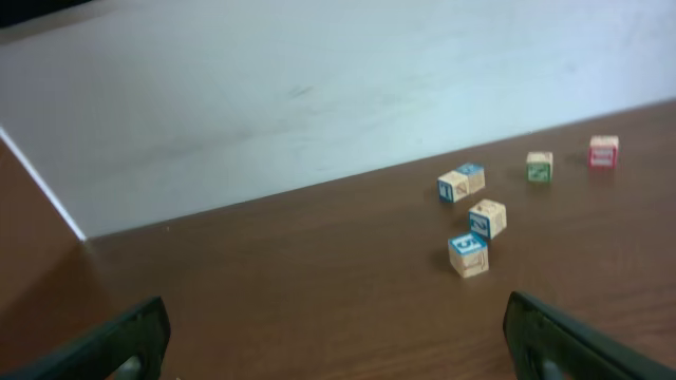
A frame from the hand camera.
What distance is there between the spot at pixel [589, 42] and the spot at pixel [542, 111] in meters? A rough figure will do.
0.12 metres.

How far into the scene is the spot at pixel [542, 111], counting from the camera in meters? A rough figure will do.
0.61 metres.

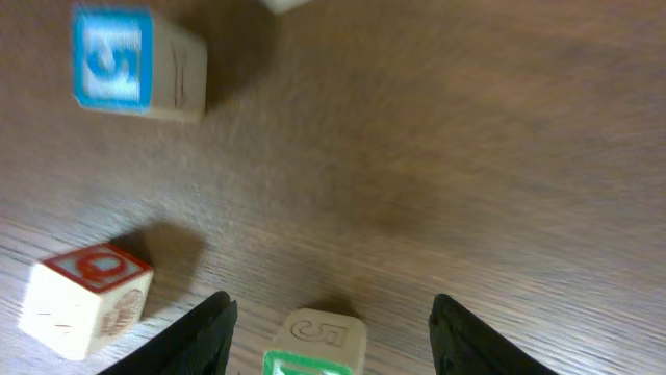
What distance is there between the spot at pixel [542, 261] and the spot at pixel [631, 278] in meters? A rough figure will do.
0.03 metres.

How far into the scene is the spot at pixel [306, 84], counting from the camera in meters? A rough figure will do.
0.13 metres.

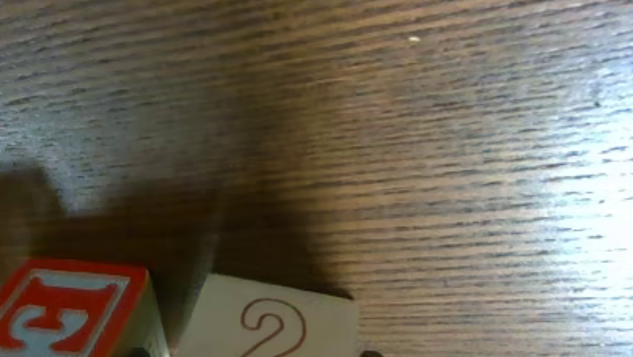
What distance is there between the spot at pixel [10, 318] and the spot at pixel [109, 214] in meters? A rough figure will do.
0.03 metres.

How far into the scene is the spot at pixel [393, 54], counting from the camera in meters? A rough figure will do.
0.08 metres.

